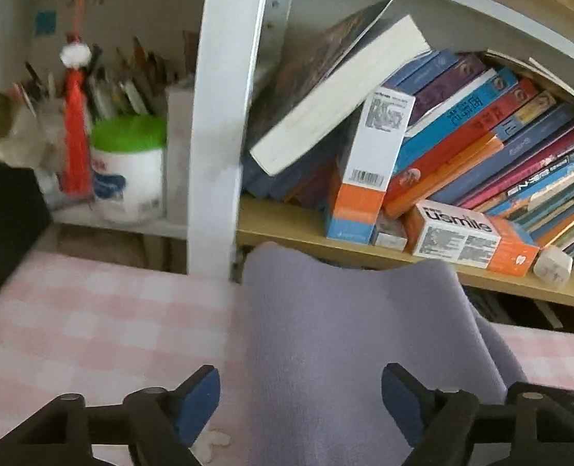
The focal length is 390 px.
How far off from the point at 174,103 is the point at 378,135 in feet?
0.604

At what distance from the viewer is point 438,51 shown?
318 millimetres

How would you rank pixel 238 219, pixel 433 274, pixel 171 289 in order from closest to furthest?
pixel 433 274
pixel 171 289
pixel 238 219

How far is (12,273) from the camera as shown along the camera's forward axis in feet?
0.952

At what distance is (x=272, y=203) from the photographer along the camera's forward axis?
38.8 cm

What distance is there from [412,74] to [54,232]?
0.402m

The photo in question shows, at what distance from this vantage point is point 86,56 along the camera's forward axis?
26.5 centimetres

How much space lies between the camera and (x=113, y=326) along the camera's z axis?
0.870ft

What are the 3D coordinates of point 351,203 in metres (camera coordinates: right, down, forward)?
(0.055, -0.026, 0.329)

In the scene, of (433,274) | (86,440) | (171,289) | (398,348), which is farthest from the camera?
(171,289)

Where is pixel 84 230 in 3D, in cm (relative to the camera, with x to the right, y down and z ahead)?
(-22.8, -0.9, 39.5)

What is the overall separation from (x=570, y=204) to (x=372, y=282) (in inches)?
11.70

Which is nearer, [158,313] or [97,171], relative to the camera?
[158,313]

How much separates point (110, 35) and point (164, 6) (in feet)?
0.303

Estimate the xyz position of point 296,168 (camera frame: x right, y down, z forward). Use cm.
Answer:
(0.9, -6.2, 37.3)

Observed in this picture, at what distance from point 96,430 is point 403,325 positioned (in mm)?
215

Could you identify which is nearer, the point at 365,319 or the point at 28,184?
the point at 365,319

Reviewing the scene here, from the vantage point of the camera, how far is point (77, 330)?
25.4 cm

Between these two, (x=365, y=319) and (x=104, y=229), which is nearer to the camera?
(x=365, y=319)

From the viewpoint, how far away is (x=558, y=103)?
31.9 cm

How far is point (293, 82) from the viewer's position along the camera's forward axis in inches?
12.38

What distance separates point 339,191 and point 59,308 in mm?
251

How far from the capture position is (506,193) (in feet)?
1.202
